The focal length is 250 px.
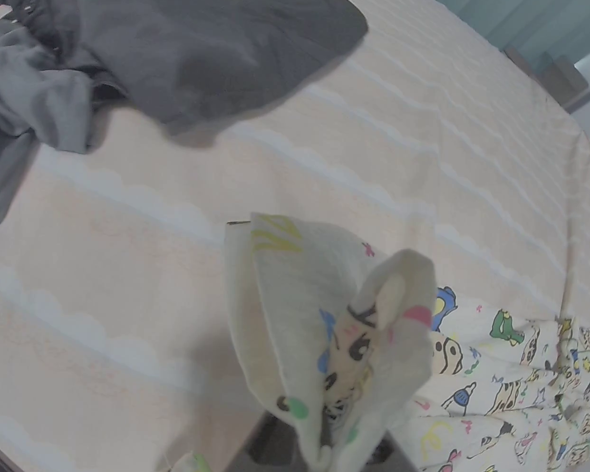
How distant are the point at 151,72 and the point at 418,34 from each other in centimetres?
48.7

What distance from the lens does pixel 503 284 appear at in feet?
0.641

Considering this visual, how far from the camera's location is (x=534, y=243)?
0.798ft

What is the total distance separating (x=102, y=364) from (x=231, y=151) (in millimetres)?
144

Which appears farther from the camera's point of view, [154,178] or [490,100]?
[490,100]

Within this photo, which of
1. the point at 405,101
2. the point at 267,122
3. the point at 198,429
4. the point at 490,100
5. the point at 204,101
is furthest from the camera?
the point at 490,100

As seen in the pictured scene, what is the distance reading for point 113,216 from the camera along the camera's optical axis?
0.404 feet

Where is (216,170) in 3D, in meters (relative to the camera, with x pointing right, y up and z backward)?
(-0.049, 0.040, -0.149)

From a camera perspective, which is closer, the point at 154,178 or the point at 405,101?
the point at 154,178

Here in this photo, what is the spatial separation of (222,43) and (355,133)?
0.122m

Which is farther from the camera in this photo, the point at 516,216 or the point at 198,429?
the point at 516,216

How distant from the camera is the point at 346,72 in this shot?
22.3 centimetres

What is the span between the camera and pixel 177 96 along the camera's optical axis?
113 millimetres

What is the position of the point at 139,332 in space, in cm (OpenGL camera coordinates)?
(-8.0, -4.8, -10.9)

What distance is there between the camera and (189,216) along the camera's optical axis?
13.6cm

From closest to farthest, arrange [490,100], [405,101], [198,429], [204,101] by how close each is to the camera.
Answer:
[198,429] < [204,101] < [405,101] < [490,100]

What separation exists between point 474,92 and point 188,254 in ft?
1.646

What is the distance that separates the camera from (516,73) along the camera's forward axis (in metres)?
0.611

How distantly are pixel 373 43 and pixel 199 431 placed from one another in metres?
0.422

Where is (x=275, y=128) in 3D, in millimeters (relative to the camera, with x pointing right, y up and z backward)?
(-15, 79, -173)

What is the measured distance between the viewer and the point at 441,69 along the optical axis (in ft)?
1.035

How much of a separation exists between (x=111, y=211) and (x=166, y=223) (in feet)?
0.111

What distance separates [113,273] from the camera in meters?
0.115
